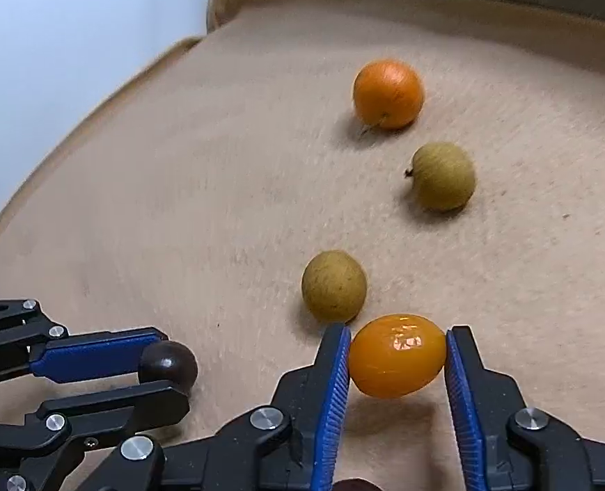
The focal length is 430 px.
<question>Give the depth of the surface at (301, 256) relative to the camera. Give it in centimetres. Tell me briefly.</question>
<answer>The surface at (301, 256) sits 18.8 cm from the camera.</answer>
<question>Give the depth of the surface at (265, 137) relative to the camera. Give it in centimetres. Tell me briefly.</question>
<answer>The surface at (265, 137) sits 25.3 cm from the camera.</answer>
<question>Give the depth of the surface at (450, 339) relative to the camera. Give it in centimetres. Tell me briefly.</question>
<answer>The surface at (450, 339) sits 10.9 cm from the camera.</answer>
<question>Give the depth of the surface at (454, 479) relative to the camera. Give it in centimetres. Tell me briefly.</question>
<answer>The surface at (454, 479) sits 11.2 cm from the camera.</answer>
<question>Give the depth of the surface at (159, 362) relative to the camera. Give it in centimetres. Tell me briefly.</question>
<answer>The surface at (159, 362) sits 14.5 cm from the camera.</answer>
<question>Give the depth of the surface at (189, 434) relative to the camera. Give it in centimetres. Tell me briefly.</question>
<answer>The surface at (189, 434) sits 15.6 cm from the camera.</answer>
